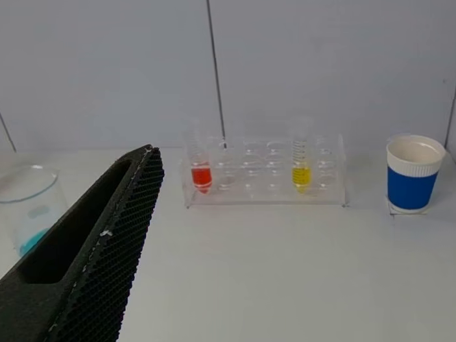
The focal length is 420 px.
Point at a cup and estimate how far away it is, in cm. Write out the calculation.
Pixel: (414, 151)
Endpoints: (416, 135), (416, 212)
Size in the image = 212 - 135 = 77 px
Actual size ~ 10.8 cm
Depth = focal length * actual size / size in the image = 420 * 10.8 / 77 = 58.9 cm
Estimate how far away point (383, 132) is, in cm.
74.8
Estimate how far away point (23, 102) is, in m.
0.73
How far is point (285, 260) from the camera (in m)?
0.53
